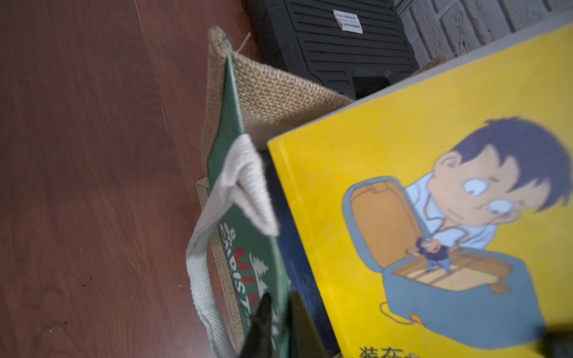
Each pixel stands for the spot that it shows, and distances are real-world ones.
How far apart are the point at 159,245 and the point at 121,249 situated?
4.0 centimetres

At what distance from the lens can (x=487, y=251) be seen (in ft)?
0.309

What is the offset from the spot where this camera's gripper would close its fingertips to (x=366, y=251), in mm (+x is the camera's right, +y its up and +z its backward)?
(46, 15, -14)

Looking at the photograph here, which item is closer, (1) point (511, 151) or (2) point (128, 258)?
(1) point (511, 151)

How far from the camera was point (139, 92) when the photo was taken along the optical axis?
0.284m

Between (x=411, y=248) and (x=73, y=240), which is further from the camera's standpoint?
(x=73, y=240)

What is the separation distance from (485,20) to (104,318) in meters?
0.805

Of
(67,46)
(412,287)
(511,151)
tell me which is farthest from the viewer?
(67,46)

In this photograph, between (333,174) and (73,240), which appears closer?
(333,174)

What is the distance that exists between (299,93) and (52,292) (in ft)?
1.018

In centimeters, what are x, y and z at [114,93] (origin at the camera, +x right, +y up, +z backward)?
(-22.8, 11.4, -27.2)

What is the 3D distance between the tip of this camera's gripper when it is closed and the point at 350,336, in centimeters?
5.8

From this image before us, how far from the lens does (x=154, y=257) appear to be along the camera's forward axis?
0.249 m

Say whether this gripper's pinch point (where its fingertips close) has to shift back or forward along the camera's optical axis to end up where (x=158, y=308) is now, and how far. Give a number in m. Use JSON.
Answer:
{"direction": "forward", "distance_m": 0.144}

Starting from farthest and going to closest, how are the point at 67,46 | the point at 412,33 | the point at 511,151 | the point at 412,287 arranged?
the point at 412,33 → the point at 67,46 → the point at 412,287 → the point at 511,151

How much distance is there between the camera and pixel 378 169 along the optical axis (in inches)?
3.99

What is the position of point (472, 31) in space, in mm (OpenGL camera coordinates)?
(420, 314, -445)

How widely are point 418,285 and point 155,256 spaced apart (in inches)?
10.78

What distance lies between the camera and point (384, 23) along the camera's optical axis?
0.440m

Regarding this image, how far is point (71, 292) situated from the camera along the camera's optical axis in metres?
0.215

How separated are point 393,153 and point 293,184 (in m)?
0.052

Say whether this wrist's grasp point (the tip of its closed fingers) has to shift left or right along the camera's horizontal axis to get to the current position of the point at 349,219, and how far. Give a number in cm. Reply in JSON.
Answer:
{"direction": "right", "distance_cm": 3.6}

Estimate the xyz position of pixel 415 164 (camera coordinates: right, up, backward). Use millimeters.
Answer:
(64, 8, -97)

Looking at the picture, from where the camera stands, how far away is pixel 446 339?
10.6cm

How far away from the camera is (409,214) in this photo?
10.1 cm

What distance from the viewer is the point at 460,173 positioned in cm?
9.2

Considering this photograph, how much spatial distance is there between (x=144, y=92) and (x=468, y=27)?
666mm
